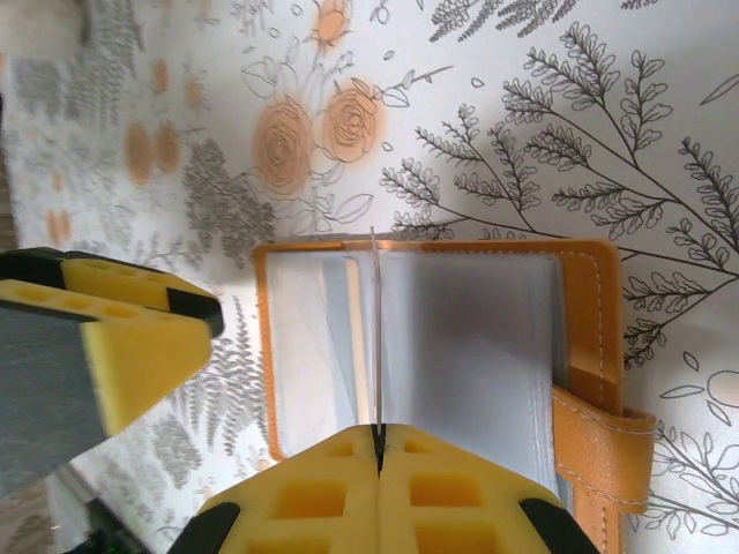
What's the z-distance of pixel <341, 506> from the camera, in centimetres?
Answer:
7.0 centimetres
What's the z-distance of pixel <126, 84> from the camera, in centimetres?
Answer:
28.4 centimetres
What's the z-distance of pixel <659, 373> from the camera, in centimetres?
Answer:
11.2 centimetres
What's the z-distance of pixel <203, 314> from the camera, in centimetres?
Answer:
18.3 centimetres
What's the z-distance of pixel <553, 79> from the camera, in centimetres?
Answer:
11.8 centimetres
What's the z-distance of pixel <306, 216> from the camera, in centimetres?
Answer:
19.0 centimetres
